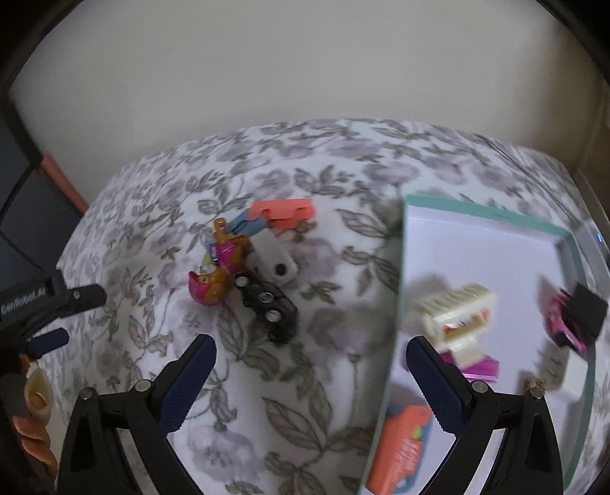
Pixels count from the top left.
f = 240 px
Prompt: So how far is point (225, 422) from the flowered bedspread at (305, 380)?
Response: It comes to 81 millimeters.

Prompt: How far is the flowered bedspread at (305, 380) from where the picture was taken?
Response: It's 169 millimeters away.

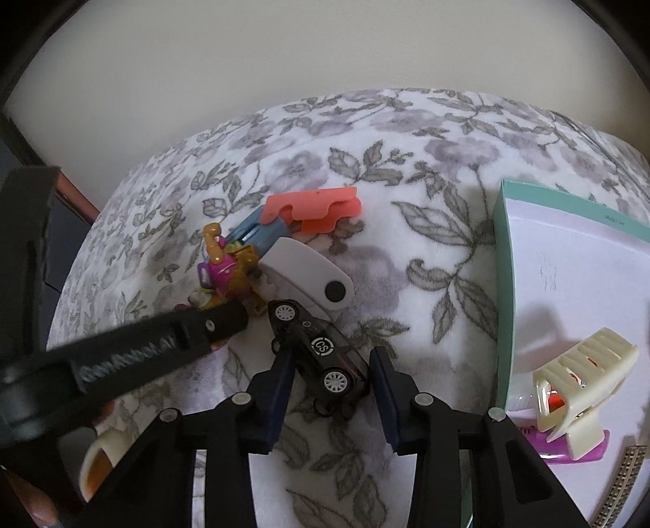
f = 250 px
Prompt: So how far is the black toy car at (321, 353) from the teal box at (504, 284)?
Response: It comes to 98 millimeters.

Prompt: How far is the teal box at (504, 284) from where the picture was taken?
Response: It's 107 millimeters away.

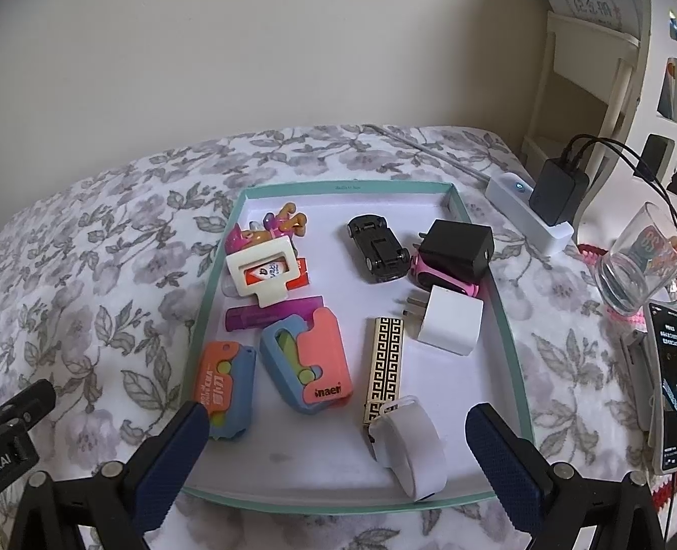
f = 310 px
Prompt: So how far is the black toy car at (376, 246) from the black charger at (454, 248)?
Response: It comes to 63 millimeters.

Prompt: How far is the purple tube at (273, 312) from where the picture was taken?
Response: It's 233 millimeters away.

